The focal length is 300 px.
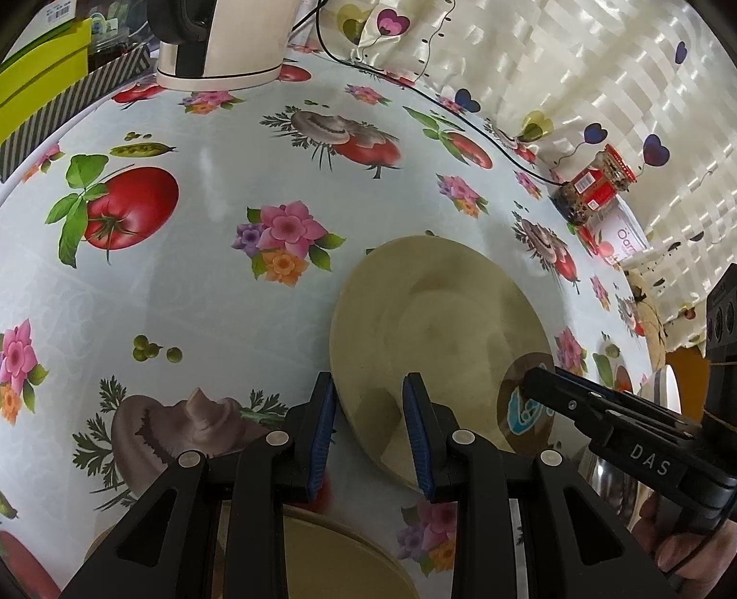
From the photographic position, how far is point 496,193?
279 millimetres

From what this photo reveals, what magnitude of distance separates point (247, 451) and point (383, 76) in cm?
46.4

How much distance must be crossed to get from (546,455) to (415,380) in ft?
0.19

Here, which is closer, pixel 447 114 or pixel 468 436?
pixel 468 436

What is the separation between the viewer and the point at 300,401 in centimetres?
12.0

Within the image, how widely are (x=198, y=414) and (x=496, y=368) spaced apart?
0.515 ft

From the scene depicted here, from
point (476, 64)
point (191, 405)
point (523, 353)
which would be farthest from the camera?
point (476, 64)

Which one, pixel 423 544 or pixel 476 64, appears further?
pixel 476 64

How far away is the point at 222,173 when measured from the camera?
15.7cm

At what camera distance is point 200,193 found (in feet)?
0.48

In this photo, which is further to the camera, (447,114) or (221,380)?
(447,114)

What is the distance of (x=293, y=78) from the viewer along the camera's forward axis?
0.25 metres

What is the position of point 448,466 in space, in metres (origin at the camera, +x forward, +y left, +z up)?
(0.068, -0.022, -0.045)

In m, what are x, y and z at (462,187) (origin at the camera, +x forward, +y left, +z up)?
(0.251, -0.087, 0.104)

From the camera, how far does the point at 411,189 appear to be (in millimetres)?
217

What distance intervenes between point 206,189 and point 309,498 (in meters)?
0.17

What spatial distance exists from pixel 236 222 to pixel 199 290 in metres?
0.04

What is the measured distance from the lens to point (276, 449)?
0.07m

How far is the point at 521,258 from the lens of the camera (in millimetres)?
237

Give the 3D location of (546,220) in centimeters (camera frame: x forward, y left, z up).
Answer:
(31.3, -22.4, 10.1)

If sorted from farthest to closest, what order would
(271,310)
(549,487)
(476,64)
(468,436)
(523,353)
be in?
(476,64), (523,353), (271,310), (468,436), (549,487)

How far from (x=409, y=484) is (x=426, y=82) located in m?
0.49

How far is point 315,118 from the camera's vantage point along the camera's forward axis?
220mm
